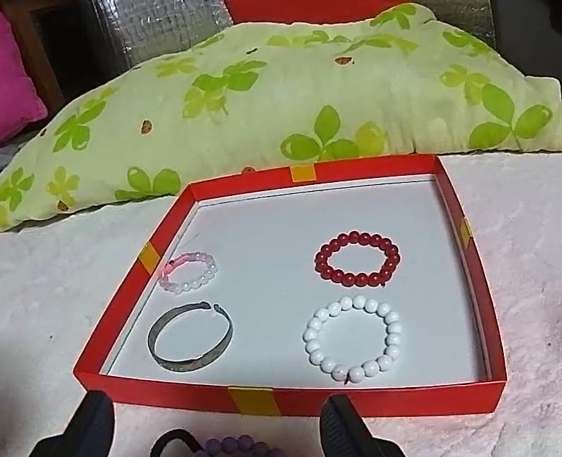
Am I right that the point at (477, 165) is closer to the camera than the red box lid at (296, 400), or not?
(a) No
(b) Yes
a
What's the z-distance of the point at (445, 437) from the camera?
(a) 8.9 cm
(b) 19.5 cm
b
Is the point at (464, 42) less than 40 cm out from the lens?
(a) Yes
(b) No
b
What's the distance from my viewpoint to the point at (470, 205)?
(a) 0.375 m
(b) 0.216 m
a
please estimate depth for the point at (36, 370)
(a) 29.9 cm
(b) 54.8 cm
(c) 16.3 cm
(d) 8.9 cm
a
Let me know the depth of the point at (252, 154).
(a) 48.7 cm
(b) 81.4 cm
a
